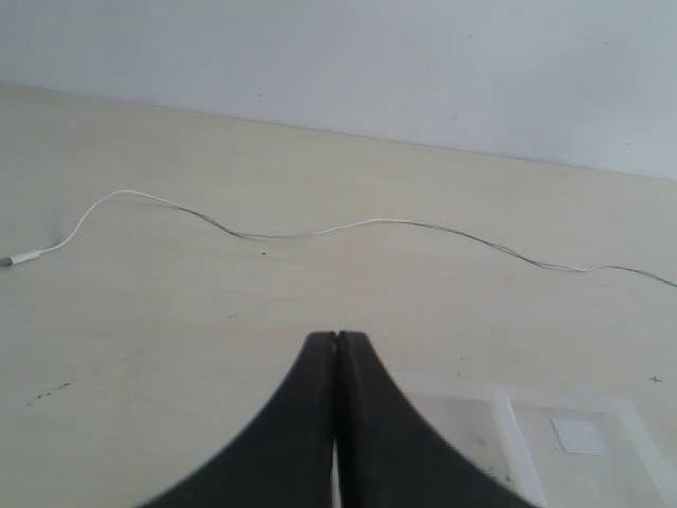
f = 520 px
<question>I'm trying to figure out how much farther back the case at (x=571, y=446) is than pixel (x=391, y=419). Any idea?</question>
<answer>10 in</answer>
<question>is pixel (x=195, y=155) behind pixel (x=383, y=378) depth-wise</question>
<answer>yes</answer>
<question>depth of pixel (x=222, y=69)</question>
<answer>25 in</answer>
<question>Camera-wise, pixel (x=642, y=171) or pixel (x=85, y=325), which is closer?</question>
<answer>pixel (x=85, y=325)</answer>
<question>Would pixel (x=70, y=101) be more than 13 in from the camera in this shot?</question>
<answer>yes</answer>
